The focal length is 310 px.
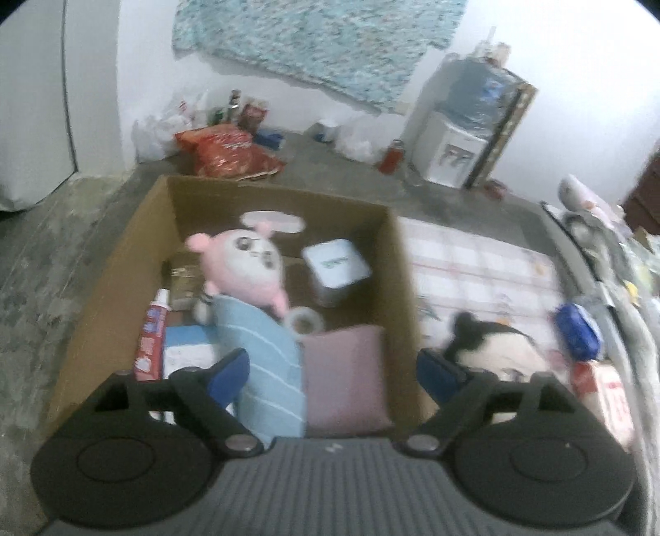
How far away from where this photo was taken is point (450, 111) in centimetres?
144.4

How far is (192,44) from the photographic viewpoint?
3.765 ft

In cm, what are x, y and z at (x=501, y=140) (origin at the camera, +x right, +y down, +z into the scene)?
(100.6, -82.5, 150.7)

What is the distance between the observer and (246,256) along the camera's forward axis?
13.25 inches

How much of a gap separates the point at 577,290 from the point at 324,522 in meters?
0.734

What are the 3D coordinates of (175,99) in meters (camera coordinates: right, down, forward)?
(-0.829, -0.935, 1.256)

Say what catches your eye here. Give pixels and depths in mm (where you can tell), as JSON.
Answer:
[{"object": "patterned cloth", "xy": [314, 41], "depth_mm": 1241}, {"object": "water dispenser", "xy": [452, 155]}, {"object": "bare concrete floor", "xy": [50, 248]}, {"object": "checked bedsheet", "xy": [474, 264], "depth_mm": 529}]

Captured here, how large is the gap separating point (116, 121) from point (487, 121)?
1842 mm

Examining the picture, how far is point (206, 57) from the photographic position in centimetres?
123.4

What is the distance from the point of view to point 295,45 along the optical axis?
1.247 m

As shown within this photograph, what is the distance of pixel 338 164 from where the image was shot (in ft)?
5.017

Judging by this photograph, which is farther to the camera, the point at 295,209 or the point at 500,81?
the point at 500,81

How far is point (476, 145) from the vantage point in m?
1.463

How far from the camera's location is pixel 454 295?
1.543 ft

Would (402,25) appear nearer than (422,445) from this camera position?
No

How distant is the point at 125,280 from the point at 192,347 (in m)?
0.105

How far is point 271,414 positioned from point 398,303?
0.165m

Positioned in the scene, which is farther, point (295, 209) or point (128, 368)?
point (295, 209)
